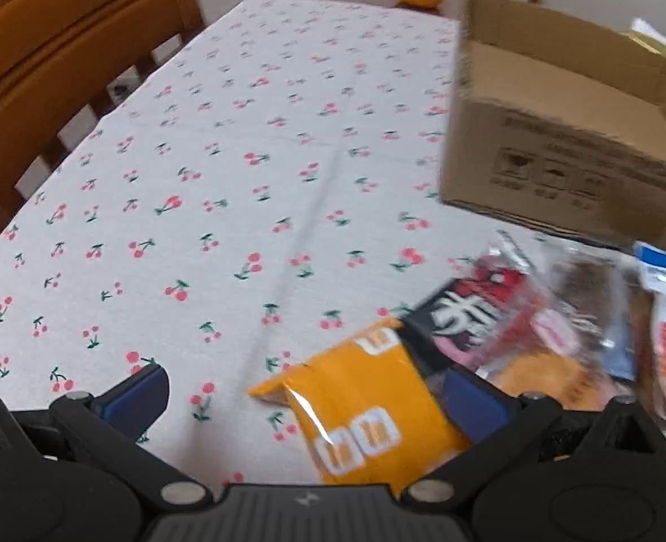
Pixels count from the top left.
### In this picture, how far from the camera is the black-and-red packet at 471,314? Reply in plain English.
The camera is separated from the black-and-red packet at 471,314 by 7.2 in.

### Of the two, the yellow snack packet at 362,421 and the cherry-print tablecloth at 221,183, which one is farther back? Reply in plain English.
When the yellow snack packet at 362,421 and the cherry-print tablecloth at 221,183 are compared by camera distance, the farther is the cherry-print tablecloth.

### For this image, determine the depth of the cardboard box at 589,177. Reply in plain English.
As far as I can tell, the cardboard box at 589,177 is 7.8 in from the camera.

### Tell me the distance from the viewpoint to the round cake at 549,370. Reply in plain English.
The camera sees the round cake at 549,370 at a depth of 6.0 in.

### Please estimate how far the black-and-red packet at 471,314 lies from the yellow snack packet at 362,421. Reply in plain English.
The estimated distance from the yellow snack packet at 362,421 to the black-and-red packet at 471,314 is 2.9 in.

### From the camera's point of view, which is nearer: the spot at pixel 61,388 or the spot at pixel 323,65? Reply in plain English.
Between the spot at pixel 61,388 and the spot at pixel 323,65, the one closer to the camera is the spot at pixel 61,388.

